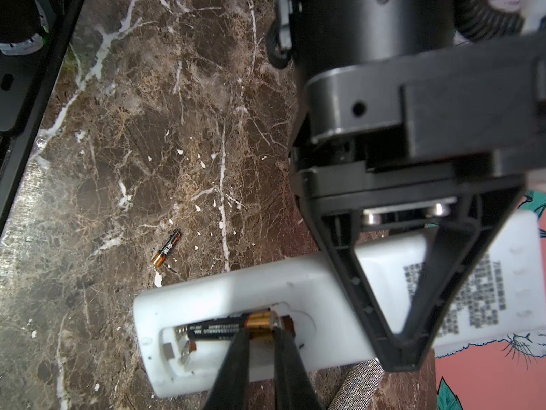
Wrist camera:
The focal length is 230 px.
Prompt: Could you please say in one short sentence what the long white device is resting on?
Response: The white device is resting on a brown, marble-patterned surface.

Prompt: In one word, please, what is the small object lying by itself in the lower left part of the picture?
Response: Battery

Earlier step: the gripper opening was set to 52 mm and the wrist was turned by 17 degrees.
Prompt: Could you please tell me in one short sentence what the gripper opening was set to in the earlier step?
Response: The gripper opening was set to 52 mm.

Prompt: Please tell me the depth of the open remote control at pixel (204, 294) as seen from the camera. In centimeters, please.
Response: The camera is 10.2 centimeters from the open remote control at pixel (204, 294).

Prompt: checking depth order, point (331, 279) or point (216, 18) nearer the camera?
Response: Closer: point (331, 279)

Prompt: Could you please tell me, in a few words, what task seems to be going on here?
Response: Handling batteries in a remote control

